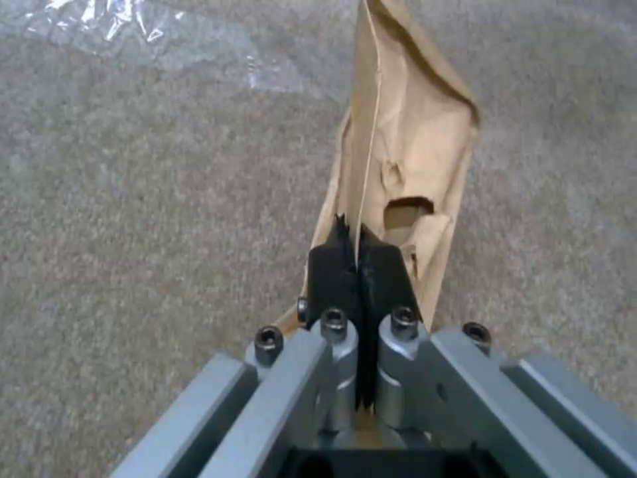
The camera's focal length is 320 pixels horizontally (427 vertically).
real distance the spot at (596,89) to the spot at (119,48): 16.1 inches
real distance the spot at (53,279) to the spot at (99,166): 2.1 inches
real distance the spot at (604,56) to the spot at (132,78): 17.2 inches
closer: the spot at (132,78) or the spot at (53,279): the spot at (53,279)
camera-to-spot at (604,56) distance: 13.1 inches
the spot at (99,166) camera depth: 7.2 inches
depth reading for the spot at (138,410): 5.6 inches
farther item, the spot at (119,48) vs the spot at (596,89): the spot at (596,89)
